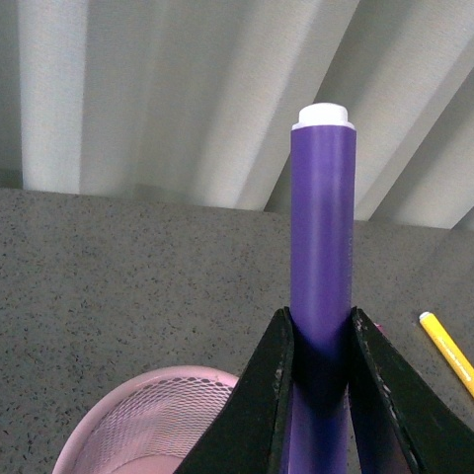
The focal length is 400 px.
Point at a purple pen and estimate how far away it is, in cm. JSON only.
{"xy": [323, 133], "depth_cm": 8.8}
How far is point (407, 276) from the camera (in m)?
0.47
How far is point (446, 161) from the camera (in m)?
0.52
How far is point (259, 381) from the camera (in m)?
0.07
